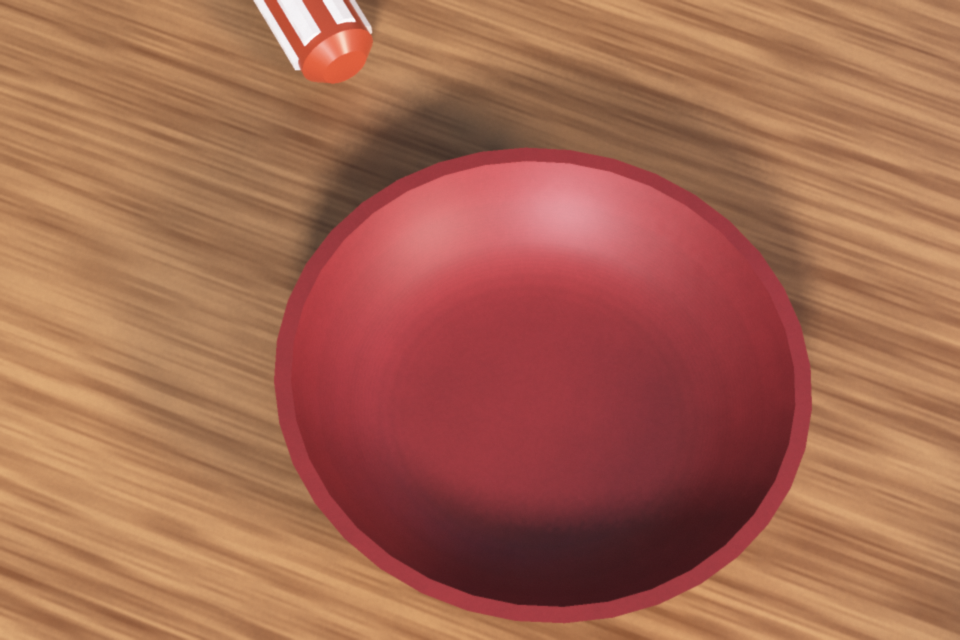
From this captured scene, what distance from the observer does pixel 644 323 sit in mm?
516

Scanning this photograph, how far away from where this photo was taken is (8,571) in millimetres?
489

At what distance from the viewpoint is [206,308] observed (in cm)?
51.8

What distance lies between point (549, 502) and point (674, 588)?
34 millimetres

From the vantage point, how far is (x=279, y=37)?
53.8 centimetres

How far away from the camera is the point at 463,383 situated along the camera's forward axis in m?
0.508

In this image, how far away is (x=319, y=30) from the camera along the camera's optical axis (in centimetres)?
53.1

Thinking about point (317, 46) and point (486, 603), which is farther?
point (317, 46)

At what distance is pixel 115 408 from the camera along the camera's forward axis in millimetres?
506

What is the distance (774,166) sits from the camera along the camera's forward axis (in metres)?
0.540

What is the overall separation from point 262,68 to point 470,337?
0.074m

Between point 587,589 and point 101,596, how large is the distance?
0.085 metres

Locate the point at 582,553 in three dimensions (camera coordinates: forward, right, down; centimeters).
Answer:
(49.2, 1.8, 4.1)

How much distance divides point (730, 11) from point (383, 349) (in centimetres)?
10.8

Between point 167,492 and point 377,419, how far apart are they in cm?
4.0

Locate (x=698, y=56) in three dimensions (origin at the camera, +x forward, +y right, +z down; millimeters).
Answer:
(552, 43, -52)

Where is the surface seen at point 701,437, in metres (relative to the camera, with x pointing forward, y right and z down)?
(0.504, 0.040, 0.021)

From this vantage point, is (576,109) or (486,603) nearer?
(486,603)

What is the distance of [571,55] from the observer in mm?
550

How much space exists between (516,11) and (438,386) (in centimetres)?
8.9
